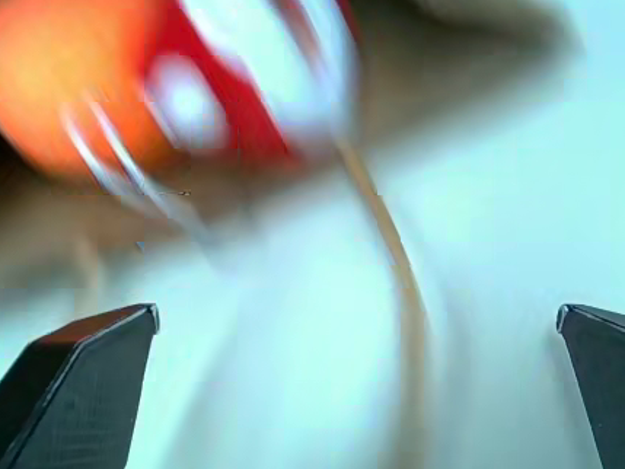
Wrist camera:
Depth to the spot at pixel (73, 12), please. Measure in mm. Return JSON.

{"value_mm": 137}

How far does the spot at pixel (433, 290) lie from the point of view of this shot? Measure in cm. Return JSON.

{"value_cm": 12.3}

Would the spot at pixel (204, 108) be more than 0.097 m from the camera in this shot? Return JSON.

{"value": true}

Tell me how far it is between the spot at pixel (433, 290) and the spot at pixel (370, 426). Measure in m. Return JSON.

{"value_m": 0.032}

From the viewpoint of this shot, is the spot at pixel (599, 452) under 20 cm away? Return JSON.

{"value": true}

